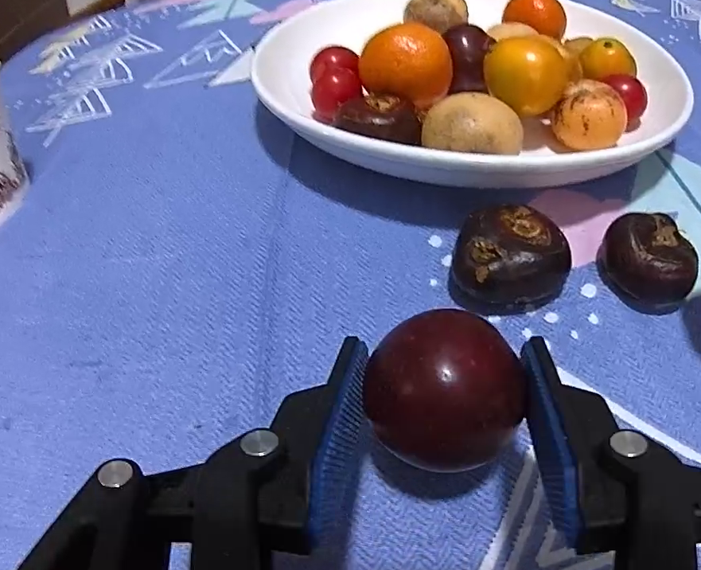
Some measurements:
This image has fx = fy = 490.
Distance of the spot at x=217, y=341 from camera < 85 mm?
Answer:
Nope.
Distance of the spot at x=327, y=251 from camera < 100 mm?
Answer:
Nope.
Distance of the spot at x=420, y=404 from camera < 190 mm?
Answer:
Yep.
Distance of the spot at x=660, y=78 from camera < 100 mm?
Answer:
Nope.
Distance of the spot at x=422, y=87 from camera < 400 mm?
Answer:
Yep.
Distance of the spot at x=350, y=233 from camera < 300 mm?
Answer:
Yep.
